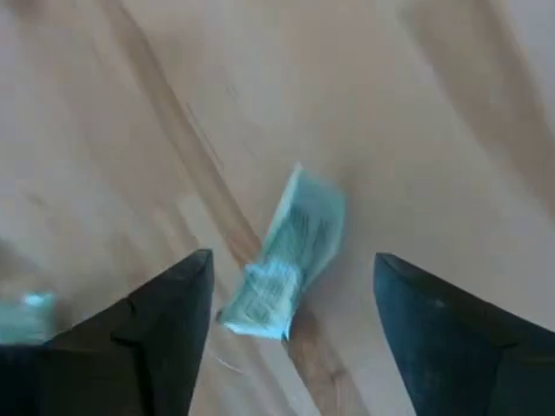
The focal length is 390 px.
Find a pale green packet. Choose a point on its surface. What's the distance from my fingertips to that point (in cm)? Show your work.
Where the fingertips would meet: pixel (300, 274), depth ≈ 11.0 cm
Pale green packet: pixel (302, 238), depth ≈ 13.2 cm
Ahead = object depth − fingertip depth = 13.2 − 11.0 = 2.2 cm
Right of the fingertips ≈ 0.3 cm
Down from the fingertips ≈ -0.8 cm
Distance = √(ahead² + right² + down²) = √(2.2² + 0.3² + (-0.8)²) = 2.4 cm
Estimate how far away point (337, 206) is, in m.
0.136
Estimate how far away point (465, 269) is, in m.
0.134
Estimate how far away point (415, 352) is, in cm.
8.4
